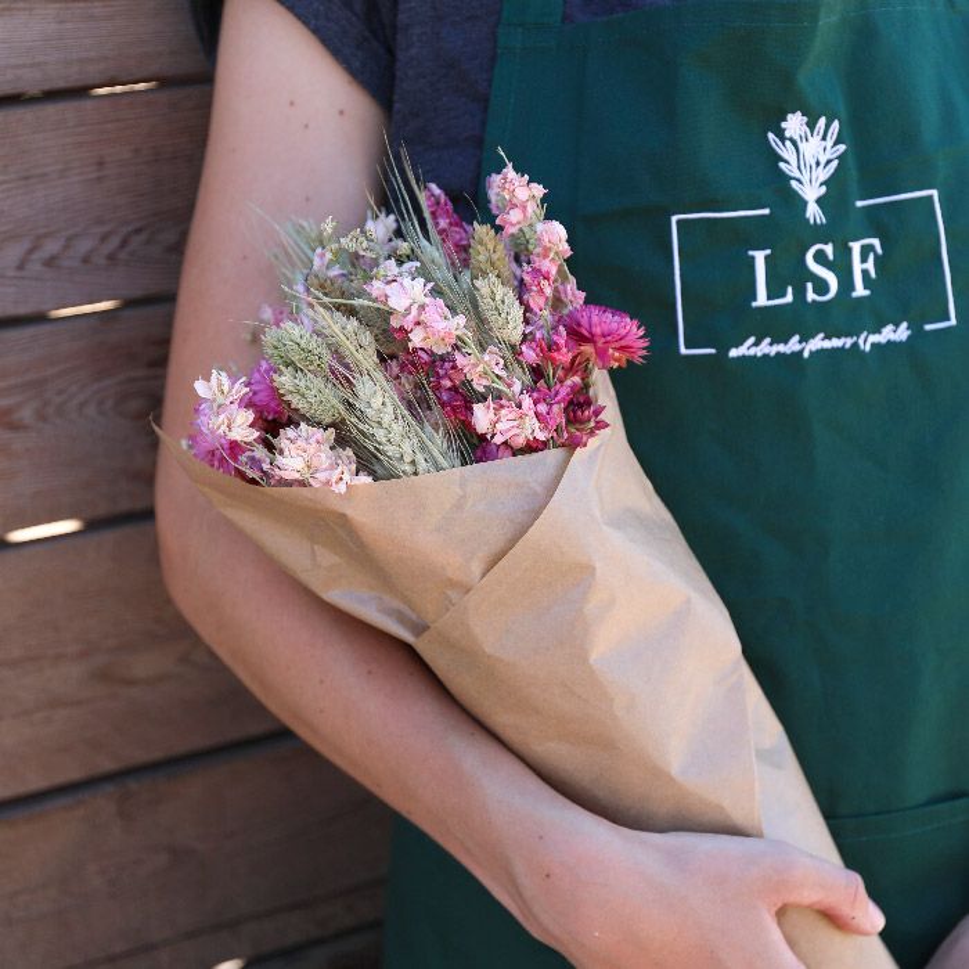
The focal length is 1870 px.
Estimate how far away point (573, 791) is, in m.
0.992
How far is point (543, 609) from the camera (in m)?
0.928
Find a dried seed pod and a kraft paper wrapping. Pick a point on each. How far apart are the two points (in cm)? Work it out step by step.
Dried seed pod: at (500, 309), depth ≈ 88.6 cm
Kraft paper wrapping: at (565, 636), depth ≈ 92.7 cm
Gap across the image ≈ 16.2 cm
Depth gap = 92.7 − 88.6 = 4.1 cm
Distance = √(gap across the image² + depth gap²) = √(16.2² + 4.1²) = 16.7 cm
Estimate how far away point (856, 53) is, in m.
1.076
